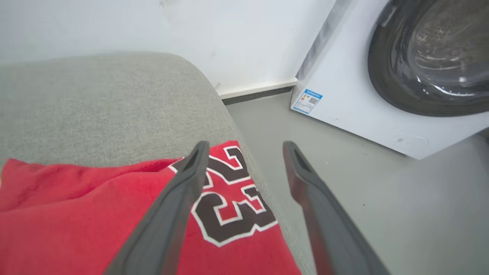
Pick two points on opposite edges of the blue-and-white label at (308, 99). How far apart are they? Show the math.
Actual span ≈ 10.0 cm
Edges: (300, 111), (314, 92)
Span in the image = √((314 − 300)² + (111 − 92)²) = 24 px
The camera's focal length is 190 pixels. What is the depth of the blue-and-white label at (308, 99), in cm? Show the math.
Depth = focal length × actual span ÷ span in the image = 190 × 10.0 ÷ 24 = 79.2 cm
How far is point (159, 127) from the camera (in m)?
0.210
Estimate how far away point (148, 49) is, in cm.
42.7
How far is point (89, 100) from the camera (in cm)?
20.6
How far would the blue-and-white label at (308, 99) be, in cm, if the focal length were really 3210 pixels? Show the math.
Depth = focal length × actual span ÷ span in the image = 3210 × 10.0 ÷ 24 = 1337.5 cm
